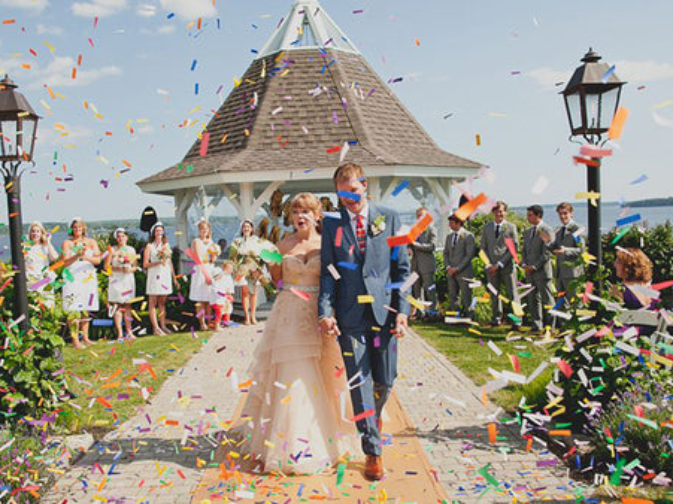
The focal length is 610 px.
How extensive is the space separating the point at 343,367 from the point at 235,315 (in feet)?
32.3

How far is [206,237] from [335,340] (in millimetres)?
7484

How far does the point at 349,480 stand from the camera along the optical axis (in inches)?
186

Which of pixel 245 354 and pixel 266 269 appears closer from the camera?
pixel 266 269

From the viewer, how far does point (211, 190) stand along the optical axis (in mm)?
15710

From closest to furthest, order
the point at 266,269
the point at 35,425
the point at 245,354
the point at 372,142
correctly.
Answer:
the point at 35,425 < the point at 266,269 < the point at 245,354 < the point at 372,142

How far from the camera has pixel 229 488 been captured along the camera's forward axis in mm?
4629

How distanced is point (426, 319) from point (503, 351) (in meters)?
3.58

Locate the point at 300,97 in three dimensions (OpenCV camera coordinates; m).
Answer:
(-1.03, -4.41, 17.34)

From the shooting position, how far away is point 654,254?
12.5 meters

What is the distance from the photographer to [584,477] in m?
4.66

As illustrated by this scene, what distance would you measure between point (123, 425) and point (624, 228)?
519 centimetres

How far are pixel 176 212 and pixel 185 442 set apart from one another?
40.3ft

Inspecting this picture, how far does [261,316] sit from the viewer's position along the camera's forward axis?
47.0 feet

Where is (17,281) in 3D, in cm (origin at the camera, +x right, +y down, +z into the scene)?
(-322, 29, 605)

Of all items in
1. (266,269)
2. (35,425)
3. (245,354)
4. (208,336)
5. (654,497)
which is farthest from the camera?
(208,336)

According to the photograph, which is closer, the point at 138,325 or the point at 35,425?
the point at 35,425

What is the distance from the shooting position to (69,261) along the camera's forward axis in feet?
34.3

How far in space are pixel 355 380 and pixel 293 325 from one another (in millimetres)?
707

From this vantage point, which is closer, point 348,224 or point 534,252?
point 348,224

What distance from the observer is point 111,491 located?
465cm

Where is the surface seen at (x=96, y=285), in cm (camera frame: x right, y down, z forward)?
(-461, 64, 1156)

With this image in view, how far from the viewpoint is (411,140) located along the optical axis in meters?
17.6
